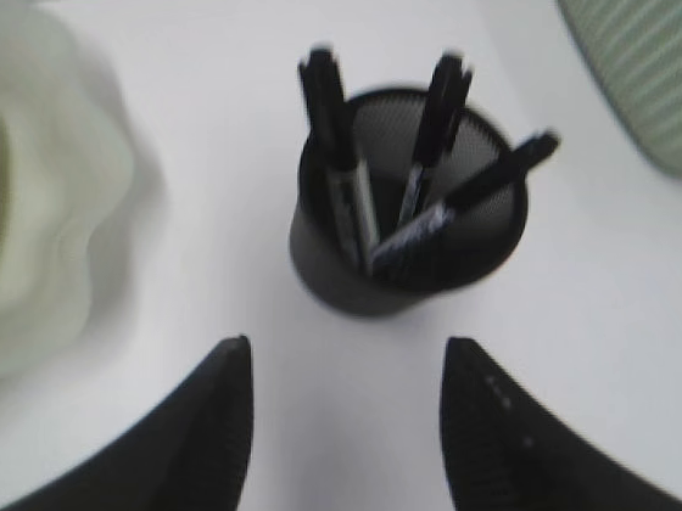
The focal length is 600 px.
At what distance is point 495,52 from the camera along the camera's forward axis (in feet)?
1.127

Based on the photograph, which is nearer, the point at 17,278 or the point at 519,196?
the point at 519,196

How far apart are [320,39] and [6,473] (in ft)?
0.845

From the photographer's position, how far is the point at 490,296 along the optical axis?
1.006 ft

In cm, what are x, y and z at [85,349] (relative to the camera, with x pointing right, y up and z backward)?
(-11.4, -4.2, -27.2)

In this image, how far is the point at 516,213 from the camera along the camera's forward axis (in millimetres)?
211

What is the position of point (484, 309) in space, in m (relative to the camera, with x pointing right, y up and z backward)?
(0.072, -0.027, -0.304)

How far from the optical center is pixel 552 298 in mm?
311

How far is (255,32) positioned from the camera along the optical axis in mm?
322

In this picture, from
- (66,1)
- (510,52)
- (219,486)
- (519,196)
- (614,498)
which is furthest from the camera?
(510,52)

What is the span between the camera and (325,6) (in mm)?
334

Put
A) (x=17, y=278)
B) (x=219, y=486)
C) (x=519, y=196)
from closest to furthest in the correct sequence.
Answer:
(x=219, y=486) → (x=519, y=196) → (x=17, y=278)

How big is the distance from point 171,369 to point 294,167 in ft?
0.378

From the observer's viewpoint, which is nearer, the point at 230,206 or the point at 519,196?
the point at 519,196

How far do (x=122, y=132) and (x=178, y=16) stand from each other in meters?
0.073

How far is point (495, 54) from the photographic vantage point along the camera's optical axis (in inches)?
13.51

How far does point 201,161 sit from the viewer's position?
0.300 metres

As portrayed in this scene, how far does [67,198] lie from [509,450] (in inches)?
9.73

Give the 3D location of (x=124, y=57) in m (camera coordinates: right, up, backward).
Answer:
(-0.112, 0.103, -0.307)

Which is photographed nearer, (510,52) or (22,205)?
(22,205)

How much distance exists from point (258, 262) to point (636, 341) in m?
0.196

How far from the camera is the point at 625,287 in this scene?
0.319 metres

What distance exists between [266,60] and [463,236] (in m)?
0.154
